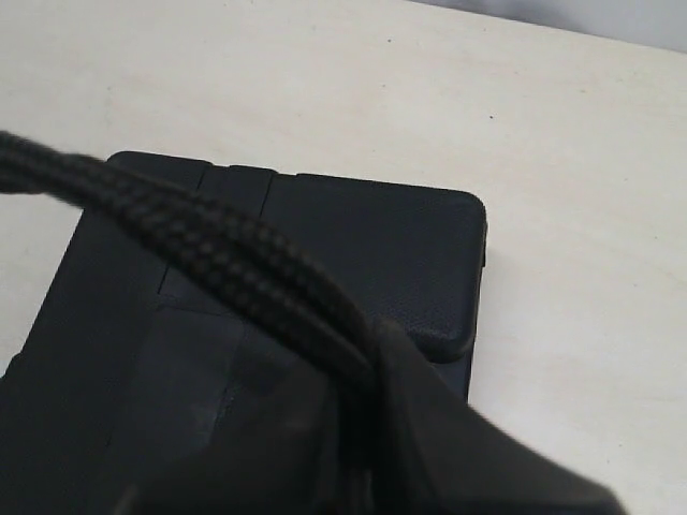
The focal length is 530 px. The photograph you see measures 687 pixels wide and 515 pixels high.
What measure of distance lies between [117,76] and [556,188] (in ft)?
1.10

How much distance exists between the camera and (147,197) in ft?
0.26

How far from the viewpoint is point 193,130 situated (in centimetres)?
38.3

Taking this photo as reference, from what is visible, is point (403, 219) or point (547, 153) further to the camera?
point (547, 153)

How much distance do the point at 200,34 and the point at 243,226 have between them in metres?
0.39

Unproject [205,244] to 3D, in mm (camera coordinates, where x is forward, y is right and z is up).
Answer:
(78, -20, -1)

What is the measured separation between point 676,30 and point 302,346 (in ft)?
1.26

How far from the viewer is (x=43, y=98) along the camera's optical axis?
0.42 m

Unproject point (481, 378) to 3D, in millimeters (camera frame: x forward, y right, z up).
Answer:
(282, 74, -75)

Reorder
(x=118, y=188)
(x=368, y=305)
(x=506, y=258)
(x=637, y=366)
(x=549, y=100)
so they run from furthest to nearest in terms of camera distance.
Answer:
(x=549, y=100), (x=506, y=258), (x=637, y=366), (x=368, y=305), (x=118, y=188)

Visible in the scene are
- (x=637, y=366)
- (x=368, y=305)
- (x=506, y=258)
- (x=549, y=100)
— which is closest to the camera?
(x=368, y=305)

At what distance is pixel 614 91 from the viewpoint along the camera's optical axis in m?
0.35

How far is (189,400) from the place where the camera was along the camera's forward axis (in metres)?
0.23

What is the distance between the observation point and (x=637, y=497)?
9.80 inches

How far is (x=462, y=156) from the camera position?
0.34 metres

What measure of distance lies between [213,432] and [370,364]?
15.5 cm

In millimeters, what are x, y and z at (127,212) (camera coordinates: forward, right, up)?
(76, -31, 3)

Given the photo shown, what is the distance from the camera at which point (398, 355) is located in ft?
0.32

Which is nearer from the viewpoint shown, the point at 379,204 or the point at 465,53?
the point at 379,204

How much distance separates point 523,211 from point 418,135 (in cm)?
8.6

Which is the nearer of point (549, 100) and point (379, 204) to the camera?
point (379, 204)

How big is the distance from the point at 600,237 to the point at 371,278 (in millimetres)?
150

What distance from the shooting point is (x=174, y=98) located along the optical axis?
1.313 feet
